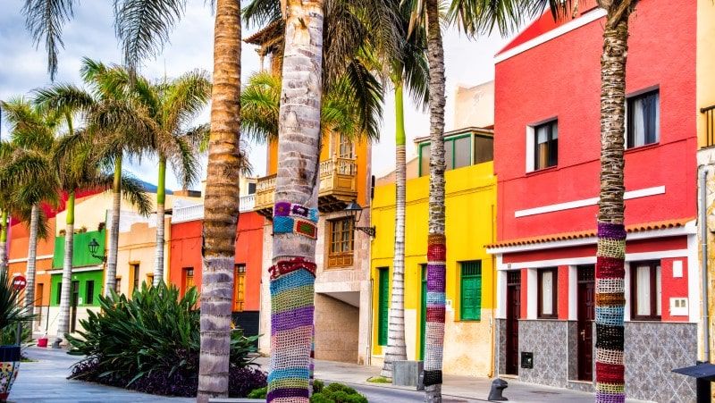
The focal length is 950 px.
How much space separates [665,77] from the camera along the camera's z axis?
20094 mm

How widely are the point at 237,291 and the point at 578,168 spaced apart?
20.3 m

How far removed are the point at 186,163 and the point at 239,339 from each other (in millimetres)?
14640

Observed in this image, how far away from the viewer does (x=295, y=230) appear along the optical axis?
7.63 m

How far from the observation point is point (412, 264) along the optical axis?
28906 mm

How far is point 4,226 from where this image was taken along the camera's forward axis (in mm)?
44875

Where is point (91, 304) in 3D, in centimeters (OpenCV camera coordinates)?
(-1422, 550, 5081)

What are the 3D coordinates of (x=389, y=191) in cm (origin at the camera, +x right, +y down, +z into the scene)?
(102, -31, 3042)

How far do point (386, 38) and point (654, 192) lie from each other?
23.0ft

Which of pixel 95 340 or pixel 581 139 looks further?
pixel 581 139

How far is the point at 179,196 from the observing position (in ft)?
186

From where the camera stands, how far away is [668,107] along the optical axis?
784 inches

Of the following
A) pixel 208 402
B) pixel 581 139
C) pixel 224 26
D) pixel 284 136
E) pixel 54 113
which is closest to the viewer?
pixel 284 136

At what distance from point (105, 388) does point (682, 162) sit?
477 inches

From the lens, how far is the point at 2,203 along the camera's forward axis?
4172cm

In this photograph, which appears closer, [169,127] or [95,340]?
[95,340]

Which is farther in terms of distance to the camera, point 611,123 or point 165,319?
point 165,319

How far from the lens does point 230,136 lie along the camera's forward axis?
13.4 metres

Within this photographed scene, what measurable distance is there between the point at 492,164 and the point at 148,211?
1799 cm

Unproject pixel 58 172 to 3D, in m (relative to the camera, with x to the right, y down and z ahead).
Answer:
(-10.79, -1.03, 34.28)

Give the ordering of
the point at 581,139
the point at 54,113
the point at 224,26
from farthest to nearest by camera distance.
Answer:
the point at 54,113 > the point at 581,139 > the point at 224,26

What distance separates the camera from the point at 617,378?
441 inches

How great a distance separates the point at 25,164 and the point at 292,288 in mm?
30010
